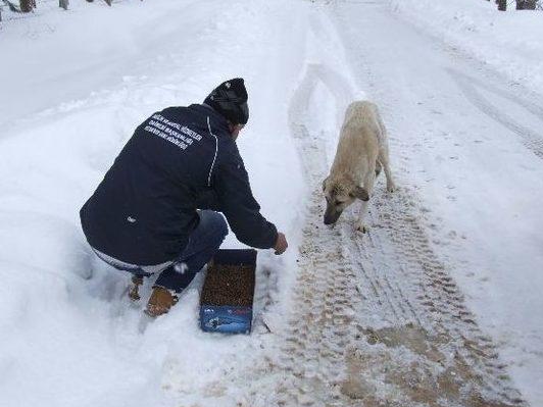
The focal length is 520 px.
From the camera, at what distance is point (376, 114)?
562 centimetres

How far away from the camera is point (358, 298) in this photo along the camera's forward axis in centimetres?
391

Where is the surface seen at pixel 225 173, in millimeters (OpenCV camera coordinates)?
(-284, -181, 3187)

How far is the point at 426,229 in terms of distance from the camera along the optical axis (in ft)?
15.9

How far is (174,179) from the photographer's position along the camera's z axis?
311 cm

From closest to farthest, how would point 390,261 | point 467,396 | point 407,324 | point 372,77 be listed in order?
point 467,396 < point 407,324 < point 390,261 < point 372,77

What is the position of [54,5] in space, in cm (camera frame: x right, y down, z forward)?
(-631, -576, 1486)

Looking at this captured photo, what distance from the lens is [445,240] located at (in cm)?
467

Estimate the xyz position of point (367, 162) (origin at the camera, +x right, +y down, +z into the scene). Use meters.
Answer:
(0.90, -0.38, 4.92)

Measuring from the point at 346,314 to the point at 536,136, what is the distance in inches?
183

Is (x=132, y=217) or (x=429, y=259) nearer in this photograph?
(x=132, y=217)

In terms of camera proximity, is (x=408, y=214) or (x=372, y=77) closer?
(x=408, y=214)

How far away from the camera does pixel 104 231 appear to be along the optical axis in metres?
3.28

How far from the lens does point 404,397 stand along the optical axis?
3.06 meters

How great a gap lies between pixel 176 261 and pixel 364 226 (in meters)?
2.03

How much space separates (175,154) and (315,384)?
160 cm

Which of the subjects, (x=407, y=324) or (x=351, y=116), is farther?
(x=351, y=116)

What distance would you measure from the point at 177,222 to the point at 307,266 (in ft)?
4.58

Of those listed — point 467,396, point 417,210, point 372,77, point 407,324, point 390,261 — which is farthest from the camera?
point 372,77

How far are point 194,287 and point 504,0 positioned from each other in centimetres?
1822

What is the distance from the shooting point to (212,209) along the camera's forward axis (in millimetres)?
3511

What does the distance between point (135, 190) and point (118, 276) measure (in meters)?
1.08

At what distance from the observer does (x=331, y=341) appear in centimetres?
349
